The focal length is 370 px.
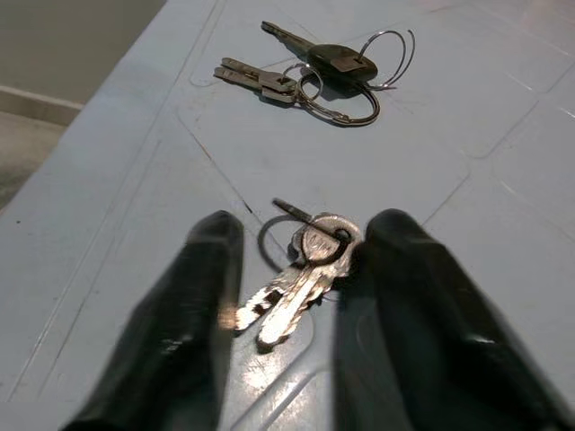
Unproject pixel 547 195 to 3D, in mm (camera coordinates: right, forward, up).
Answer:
(112, 154, 7)

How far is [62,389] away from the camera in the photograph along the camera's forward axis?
7.5 centimetres

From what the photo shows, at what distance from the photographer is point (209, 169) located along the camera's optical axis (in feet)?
0.41

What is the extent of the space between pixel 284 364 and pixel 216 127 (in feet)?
0.30

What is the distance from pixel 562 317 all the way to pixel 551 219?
4.7cm

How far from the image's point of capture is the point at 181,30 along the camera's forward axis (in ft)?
0.61

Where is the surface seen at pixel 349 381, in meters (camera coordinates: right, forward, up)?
(0.015, 0.088, -0.042)

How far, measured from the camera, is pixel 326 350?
90mm

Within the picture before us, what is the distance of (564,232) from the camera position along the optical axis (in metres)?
0.14

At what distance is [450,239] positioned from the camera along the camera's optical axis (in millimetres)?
125

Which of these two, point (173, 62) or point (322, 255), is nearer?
point (322, 255)

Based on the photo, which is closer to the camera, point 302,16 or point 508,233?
point 508,233

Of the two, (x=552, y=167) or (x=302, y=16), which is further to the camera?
(x=302, y=16)

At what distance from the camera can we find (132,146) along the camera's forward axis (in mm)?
125

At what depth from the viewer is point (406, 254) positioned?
0.266ft

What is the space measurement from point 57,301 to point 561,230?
6.80 inches

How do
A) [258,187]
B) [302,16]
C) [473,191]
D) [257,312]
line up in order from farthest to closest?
[302,16]
[473,191]
[258,187]
[257,312]

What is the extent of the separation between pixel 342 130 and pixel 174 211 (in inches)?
3.19

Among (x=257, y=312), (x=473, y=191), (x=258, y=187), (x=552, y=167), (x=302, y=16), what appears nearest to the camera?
(x=257, y=312)

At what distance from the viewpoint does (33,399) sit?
0.238 feet

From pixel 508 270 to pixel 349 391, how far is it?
0.07 meters

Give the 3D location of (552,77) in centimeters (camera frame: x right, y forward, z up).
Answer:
(18.0, 24.2, 9.0)
